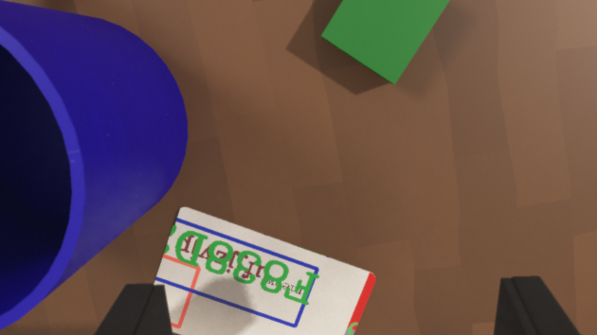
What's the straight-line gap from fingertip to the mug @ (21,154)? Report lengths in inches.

6.2 inches

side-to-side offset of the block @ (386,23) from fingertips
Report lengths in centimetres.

2.0 centimetres right

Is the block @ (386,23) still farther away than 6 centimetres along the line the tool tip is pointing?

Yep

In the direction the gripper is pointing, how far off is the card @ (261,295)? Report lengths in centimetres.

8.9 centimetres

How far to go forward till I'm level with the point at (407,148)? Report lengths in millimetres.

105 millimetres

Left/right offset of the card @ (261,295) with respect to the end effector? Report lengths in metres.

0.028 metres left

